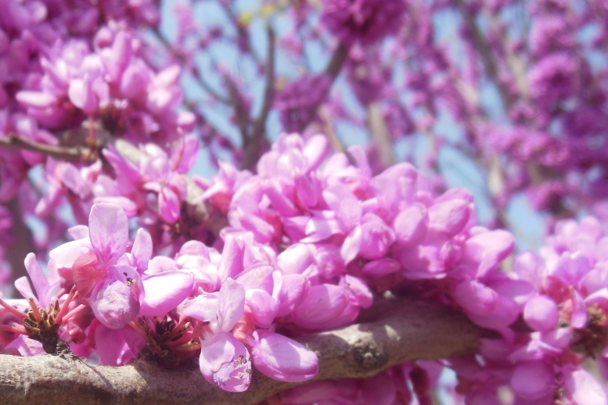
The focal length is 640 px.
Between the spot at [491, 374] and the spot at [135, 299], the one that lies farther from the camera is the spot at [491, 374].
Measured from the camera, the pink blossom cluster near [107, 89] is 4 inches away.
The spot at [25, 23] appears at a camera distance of 5 inches.
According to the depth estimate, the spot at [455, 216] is 3 inches from the camera.
